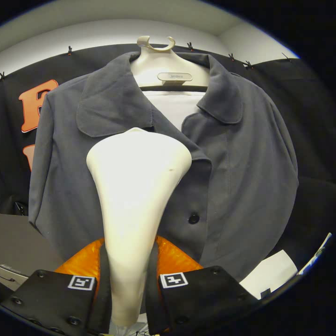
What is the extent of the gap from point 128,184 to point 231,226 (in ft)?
0.623

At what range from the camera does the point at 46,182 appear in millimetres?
134

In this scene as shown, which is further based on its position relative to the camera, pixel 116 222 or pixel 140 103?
pixel 140 103

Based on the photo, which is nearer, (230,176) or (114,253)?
(114,253)

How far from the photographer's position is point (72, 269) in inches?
2.42

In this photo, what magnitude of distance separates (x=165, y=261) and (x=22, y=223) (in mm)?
542

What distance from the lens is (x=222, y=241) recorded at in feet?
0.711

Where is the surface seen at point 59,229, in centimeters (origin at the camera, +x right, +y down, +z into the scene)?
(-12.5, 8.6, 13.4)

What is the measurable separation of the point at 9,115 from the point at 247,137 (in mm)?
1164

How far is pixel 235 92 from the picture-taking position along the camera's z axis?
18.7cm

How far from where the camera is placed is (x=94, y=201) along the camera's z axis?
0.509 ft

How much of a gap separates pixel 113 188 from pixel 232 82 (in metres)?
0.233

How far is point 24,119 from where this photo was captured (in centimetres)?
55.8

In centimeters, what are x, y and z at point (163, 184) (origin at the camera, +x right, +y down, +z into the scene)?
(-0.4, 1.5, 11.8)

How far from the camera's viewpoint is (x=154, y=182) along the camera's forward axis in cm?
11.5

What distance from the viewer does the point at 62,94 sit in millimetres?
142
